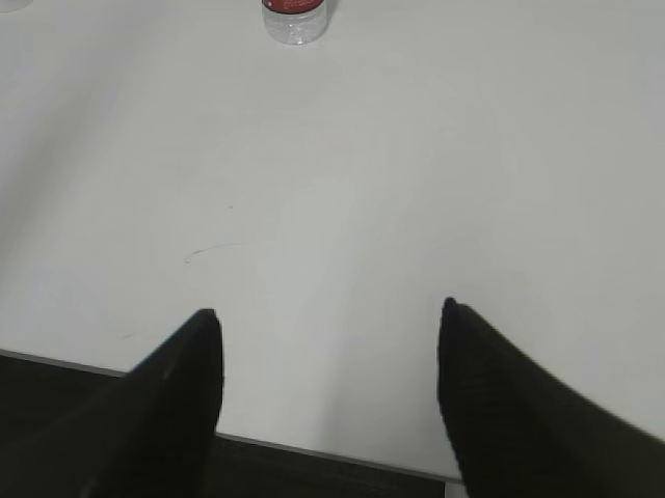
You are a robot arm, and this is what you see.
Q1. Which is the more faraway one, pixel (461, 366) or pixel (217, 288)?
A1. Pixel (217, 288), it's more distant.

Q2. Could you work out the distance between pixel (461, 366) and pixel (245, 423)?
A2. Around 0.246 meters.

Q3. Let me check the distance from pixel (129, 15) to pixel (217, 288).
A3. 0.354 meters

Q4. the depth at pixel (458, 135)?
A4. About 0.449 meters from the camera.

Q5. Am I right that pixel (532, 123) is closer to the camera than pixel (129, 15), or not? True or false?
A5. True.

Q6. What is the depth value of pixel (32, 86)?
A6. Roughly 0.486 meters from the viewpoint.

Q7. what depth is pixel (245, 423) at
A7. 0.316 meters, roughly.

